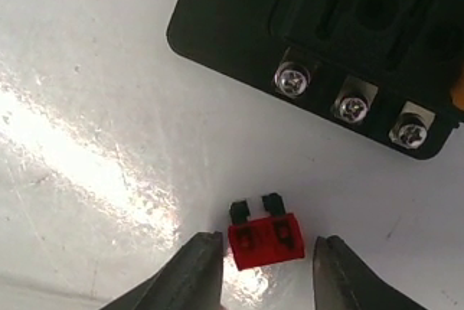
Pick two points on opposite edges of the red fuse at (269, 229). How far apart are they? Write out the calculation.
Actual span ≈ 1.8 cm
Edge pixels: (230, 239), (297, 223)
Span in pixels = √((297 − 230)² + (239 − 223)²) = 69 px
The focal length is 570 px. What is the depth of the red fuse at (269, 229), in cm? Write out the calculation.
Distance = focal length × actual span / span in pixels = 570 × 1.8 / 69 = 14.9 cm
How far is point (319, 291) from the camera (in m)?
0.133
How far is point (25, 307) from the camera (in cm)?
16.0
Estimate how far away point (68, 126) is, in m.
0.140
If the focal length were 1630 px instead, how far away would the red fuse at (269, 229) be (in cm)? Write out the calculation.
Distance = focal length × actual span / span in pixels = 1630 × 1.8 / 69 = 42.5 cm
